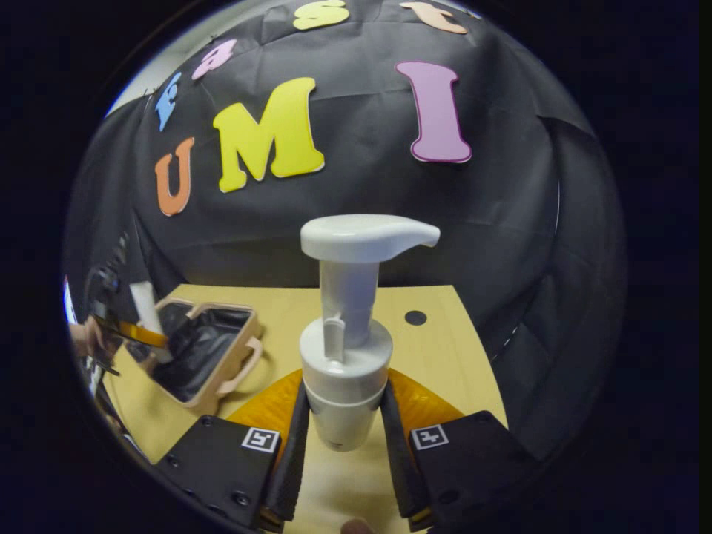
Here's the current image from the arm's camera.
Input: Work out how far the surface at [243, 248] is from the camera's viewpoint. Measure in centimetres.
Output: 75 centimetres
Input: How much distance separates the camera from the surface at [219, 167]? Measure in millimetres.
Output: 633 millimetres
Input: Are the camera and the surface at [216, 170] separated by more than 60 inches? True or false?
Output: False
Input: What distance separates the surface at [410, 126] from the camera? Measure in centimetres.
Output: 50 centimetres
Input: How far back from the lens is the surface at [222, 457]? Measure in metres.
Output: 0.04 metres
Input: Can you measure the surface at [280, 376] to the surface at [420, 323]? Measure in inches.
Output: 13 inches
